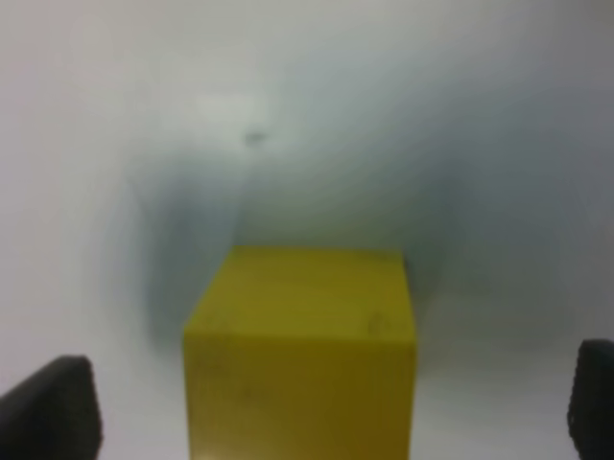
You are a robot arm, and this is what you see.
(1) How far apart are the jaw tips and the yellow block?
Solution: The fingertips are 2.2 cm from the yellow block.
